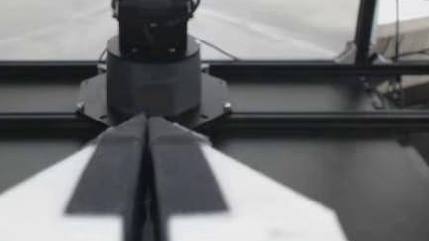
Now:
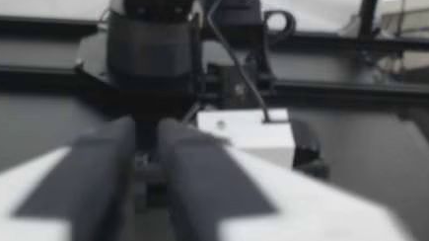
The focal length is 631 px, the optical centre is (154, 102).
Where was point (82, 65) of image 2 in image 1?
[83, 108]
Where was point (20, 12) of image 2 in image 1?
[20, 56]
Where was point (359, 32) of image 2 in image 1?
[356, 58]
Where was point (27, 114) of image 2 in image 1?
[30, 160]
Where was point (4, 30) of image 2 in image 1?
[5, 75]
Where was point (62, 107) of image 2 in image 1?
[65, 151]
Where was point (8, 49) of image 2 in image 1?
[9, 95]
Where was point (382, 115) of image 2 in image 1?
[382, 142]
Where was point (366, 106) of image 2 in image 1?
[366, 134]
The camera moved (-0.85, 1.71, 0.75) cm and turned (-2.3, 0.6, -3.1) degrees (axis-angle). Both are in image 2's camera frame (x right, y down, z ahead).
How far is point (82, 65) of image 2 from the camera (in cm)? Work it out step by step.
Same point in image 1: (83, 108)
Lens distortion: small
Corrected for the turn = (83, 108) rotated by (2.3, -0.6, 3.1) degrees = (77, 79)
Parallax in y = 79 - 65 = 14 px
Pixels from centre = 79 - 102 = -23 px
Depth = (focal length · move down - pixels from centre · move ahead) / parallax = (631 · 1.71 - (-23) · 0.75) / 14 = (1079.01 - (-17.25)) / 14 = 1096.26 / 14 = 78.3 cm
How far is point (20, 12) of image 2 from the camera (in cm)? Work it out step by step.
Same point in image 1: (20, 56)
Lens distortion: small
Corrected for the turn = (20, 56) rotated by (2.3, -0.6, 3.1) degrees = (16, 23)
Parallax in y = 23 - 12 = 11 px
Pixels from centre = 23 - 102 = -79 px
Depth = (focal length · move down - pixels from centre · move ahead) / parallax = (631 · 1.71 - (-79) · 0.75) / 11 = (1079.01 - (-59.25)) / 11 = 1138.26 / 11 = 103.5 cm
